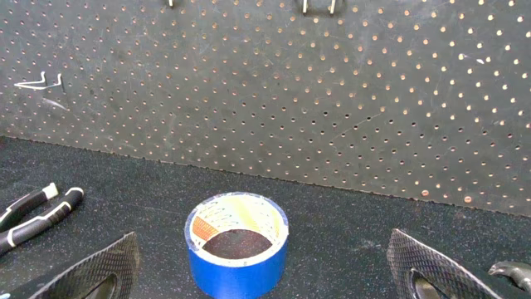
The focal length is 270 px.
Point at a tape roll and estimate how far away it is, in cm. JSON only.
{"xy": [244, 277], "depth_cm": 22.0}
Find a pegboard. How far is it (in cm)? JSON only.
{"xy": [363, 99], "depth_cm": 31.3}
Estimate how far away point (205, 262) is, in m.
0.217
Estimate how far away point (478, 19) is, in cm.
26.0
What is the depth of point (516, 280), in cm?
24.9
